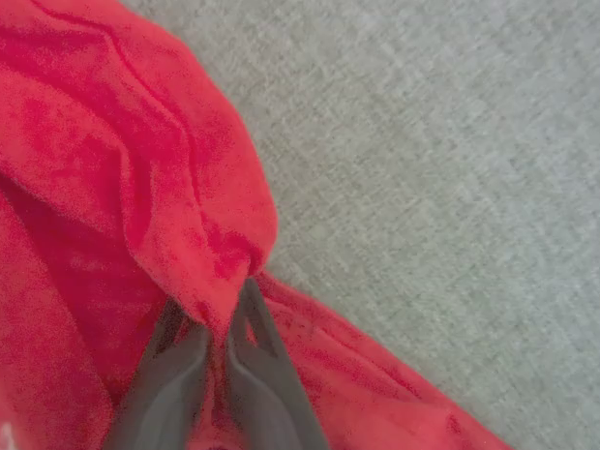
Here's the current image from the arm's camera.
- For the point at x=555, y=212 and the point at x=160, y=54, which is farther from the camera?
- It's the point at x=555, y=212.
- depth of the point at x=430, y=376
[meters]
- 0.118 metres from the camera.
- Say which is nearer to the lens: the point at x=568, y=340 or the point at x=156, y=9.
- That would be the point at x=156, y=9.
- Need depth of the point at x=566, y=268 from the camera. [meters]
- Close to 0.122 metres.
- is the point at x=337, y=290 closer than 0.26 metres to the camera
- yes
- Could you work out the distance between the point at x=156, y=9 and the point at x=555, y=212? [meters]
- About 0.098 metres.
